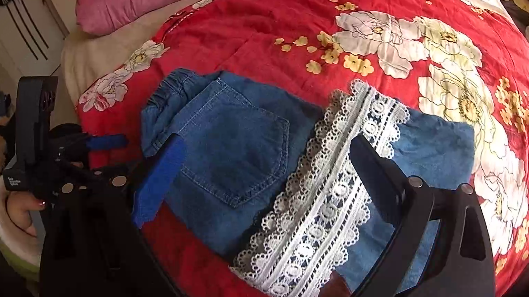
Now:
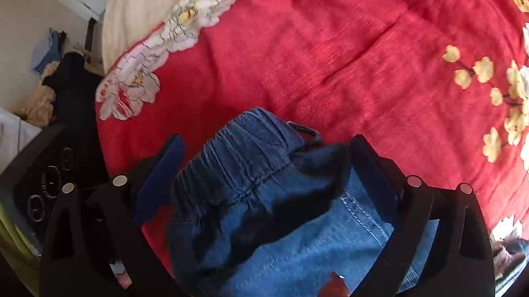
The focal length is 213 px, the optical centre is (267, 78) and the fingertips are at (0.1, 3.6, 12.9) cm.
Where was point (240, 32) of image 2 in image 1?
[174, 58]
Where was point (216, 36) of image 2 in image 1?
[161, 61]
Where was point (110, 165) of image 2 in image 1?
[92, 135]
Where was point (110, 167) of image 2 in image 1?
[92, 136]
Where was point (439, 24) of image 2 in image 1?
[272, 31]
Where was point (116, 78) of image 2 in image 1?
[95, 89]
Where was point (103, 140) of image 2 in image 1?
[86, 122]
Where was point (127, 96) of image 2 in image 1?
[105, 97]
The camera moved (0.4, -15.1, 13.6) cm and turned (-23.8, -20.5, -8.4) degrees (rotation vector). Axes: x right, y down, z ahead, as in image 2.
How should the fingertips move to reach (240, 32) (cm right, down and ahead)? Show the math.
Same point in image 1: (174, 58)
Lens distortion: small
Without the rotation = (174, 58) rotated by (23.8, 20.5, 8.4) degrees = (260, -44)
Shift in y = -44 − 32 = -76 px
Pixels from centre = -44 − 78 = -122 px
Depth = (focal length × move down − pixels from centre × move ahead) / shift = (213 × (-15.1) − (-122) × 13.6) / (-76) = (-3216.3 − (-1659.2)) / (-76) = -1557.1 / (-76) = 20.5 cm
Right of the camera = (x − centre x) × depth / focal length = (240 − 267) × 20.5 / 213 = -2.6 cm
Down from the camera = (y − centre y) × depth / focal length = (32 − 78) × 20.5 / 213 = -4.4 cm
From the fingertips = (right, down, depth) − fingertips = (-2.6, -4.4, 20.5) − (0.1, 3.6, 12.9) = (-2.7, -8.0, 7.6) cm
Would the fingertips close on that exact spot? no
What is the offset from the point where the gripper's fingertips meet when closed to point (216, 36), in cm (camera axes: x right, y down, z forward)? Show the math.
Same point in image 1: (161, 61)
Lens distortion: small
Without the rotation = (161, 61) rotated by (23.8, 20.5, 8.4) degrees = (248, -41)
Shift in y = -41 − 36 = -77 px
Pixels from centre = -41 − 78 = -119 px
Depth = (focal length × move down − pixels from centre × move ahead) / shift = (213 × (-15.1) − (-119) × 13.6) / (-77) = (-3216.3 − (-1618.4)) / (-77) = -1597.9 / (-77) = 20.8 cm
Right of the camera ≈ -5.1 cm
Down from the camera ≈ -4.3 cm
From the fingertips = (right, down, depth) − fingertips = (-5.1, -4.3, 20.8) − (0.1, 3.6, 12.9) = (-5.2, -7.9, 7.9) cm
Would the fingertips close on that exact spot? no
